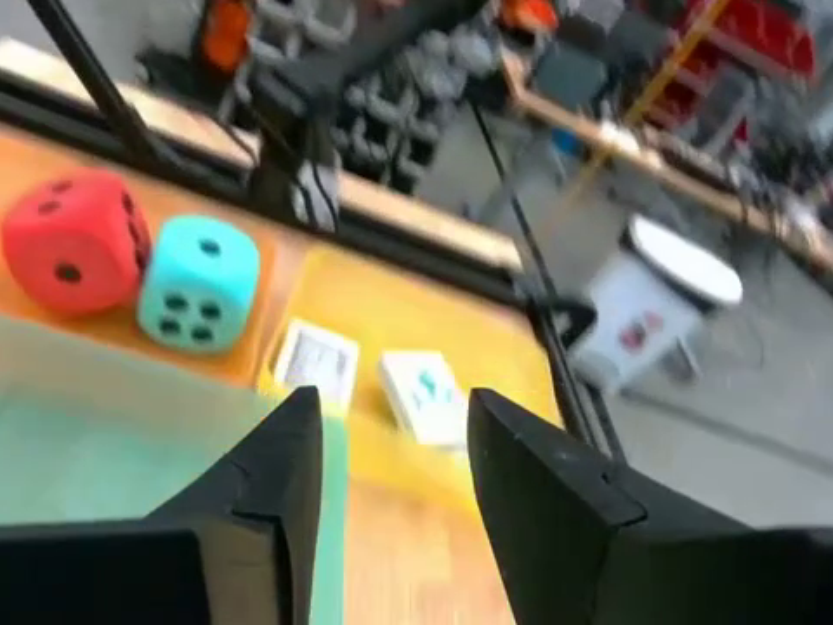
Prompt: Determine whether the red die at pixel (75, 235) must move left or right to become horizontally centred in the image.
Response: right

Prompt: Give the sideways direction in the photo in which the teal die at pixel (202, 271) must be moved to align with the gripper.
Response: right

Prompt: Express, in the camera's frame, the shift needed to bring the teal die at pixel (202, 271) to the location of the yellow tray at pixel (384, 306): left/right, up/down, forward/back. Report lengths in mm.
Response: right: 141 millimeters, down: 22 millimeters, forward: 152 millimeters

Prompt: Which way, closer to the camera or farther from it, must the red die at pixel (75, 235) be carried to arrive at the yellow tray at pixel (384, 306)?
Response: farther

